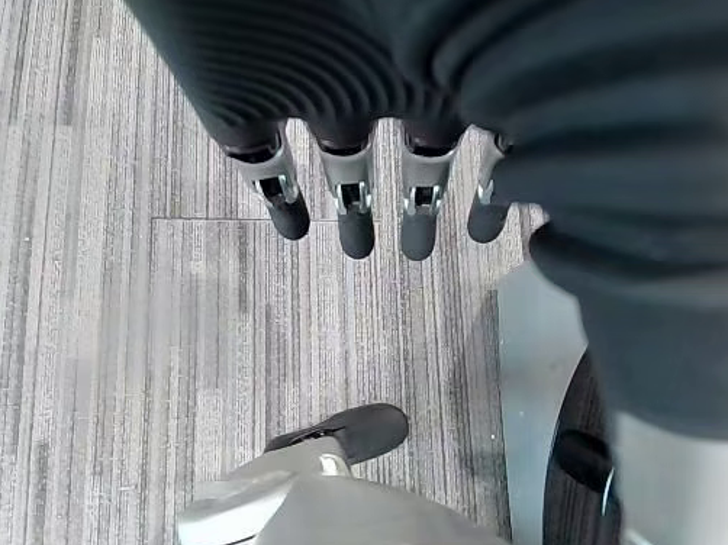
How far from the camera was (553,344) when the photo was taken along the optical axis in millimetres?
441

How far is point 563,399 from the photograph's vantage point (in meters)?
0.417

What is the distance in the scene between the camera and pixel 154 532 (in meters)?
0.507

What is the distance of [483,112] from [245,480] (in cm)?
27.5

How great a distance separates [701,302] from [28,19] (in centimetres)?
86.1

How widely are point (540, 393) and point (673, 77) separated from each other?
44.9 centimetres

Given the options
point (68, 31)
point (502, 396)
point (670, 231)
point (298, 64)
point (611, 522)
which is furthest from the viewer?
point (68, 31)

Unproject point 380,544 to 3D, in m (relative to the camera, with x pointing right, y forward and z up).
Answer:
(0.006, 0.154, -0.097)

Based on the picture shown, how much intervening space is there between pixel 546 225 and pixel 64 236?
0.648 m

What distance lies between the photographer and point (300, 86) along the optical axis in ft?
0.373

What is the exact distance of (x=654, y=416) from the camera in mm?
88

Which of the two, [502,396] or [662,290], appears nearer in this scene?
[662,290]

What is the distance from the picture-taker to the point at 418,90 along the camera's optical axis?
112 mm

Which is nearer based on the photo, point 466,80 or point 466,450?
point 466,80

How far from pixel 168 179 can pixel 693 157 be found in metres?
0.644

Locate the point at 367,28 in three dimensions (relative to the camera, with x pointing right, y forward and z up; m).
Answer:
(0.001, 0.092, 0.047)

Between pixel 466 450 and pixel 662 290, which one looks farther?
pixel 466 450

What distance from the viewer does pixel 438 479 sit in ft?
1.762

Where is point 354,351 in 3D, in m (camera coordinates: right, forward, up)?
(-0.011, 0.568, -0.101)

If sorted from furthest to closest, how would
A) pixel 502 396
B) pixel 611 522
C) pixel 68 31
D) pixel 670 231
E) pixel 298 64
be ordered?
pixel 68 31
pixel 502 396
pixel 611 522
pixel 298 64
pixel 670 231

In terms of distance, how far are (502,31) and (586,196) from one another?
1.18 inches

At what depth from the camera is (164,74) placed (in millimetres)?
662

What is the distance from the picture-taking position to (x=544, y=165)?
83 millimetres
